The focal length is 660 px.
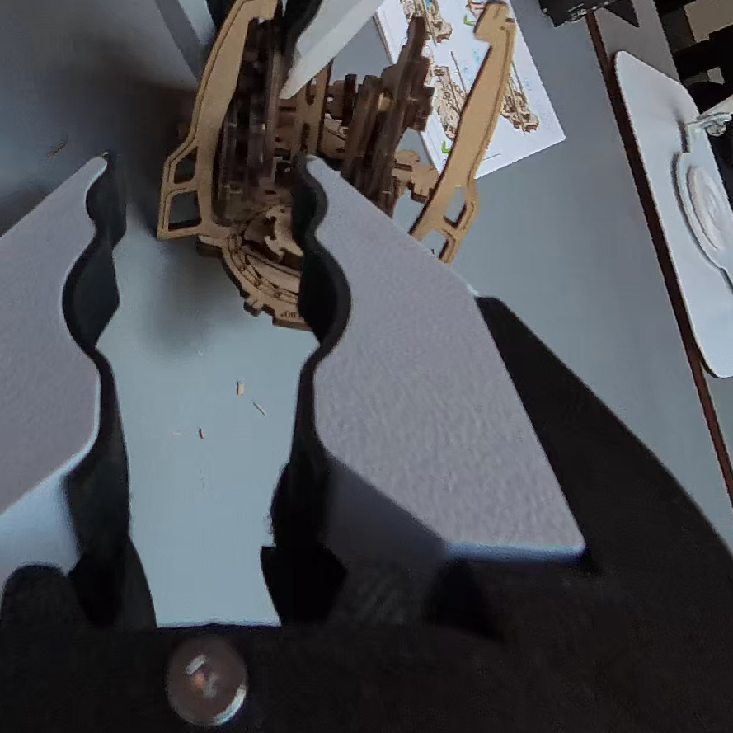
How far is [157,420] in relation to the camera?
16.4 centimetres

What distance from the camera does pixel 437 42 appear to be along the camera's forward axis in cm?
29.5

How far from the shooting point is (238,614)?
17.8 centimetres

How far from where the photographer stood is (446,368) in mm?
89

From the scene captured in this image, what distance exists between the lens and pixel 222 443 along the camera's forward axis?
0.586ft

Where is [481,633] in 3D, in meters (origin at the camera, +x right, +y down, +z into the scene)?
(0.009, 0.022, 0.069)

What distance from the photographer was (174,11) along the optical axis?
4.67 inches

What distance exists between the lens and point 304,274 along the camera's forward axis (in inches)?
4.27

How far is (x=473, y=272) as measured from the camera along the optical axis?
0.289 meters

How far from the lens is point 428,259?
4.13 inches
